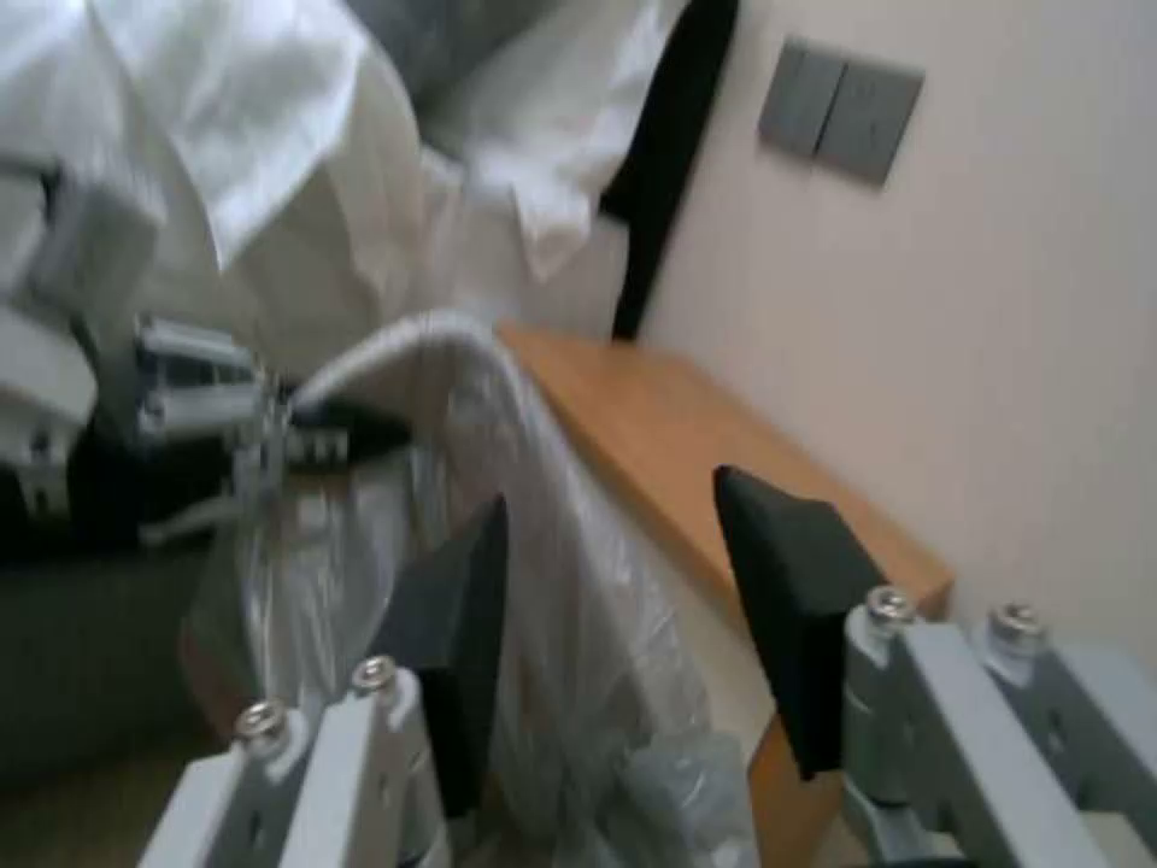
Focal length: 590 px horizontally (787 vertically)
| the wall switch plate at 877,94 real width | 8.3 centimeters |
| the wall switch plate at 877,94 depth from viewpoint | 63.7 centimeters |
